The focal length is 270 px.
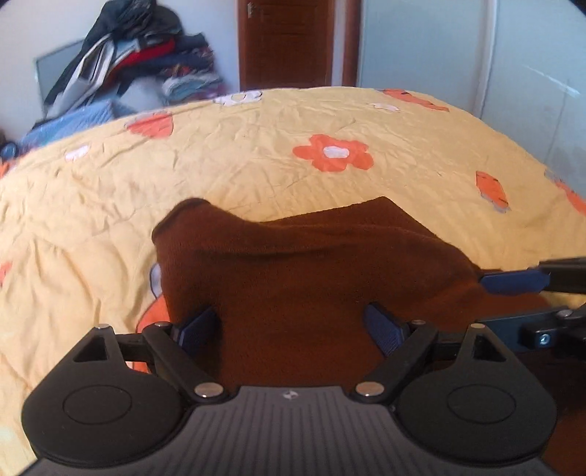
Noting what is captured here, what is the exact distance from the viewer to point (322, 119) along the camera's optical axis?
1.350 ft

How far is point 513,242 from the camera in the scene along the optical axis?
0.208m

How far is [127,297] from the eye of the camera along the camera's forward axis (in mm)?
164

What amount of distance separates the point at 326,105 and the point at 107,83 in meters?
1.667

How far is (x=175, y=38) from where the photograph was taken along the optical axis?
4.449 ft

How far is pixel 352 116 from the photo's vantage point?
434 mm

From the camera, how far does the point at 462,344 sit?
0.075 m

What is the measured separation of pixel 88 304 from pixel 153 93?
1854mm

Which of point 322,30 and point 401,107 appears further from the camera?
point 322,30

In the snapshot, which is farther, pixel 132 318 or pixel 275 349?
pixel 132 318

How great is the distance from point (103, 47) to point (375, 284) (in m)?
1.987

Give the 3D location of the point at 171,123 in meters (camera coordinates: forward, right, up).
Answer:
(0.424, -0.211, 0.217)

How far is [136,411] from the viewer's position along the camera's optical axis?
47 millimetres

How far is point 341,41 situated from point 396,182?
2.534m

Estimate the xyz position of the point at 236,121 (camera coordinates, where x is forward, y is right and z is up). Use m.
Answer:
(0.411, -0.086, 0.201)

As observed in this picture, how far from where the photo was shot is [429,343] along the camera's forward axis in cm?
8.0

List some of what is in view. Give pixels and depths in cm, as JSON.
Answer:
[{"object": "bed", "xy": [256, 154], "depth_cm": 31.8}, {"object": "brown sweater", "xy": [311, 275], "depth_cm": 15.4}]
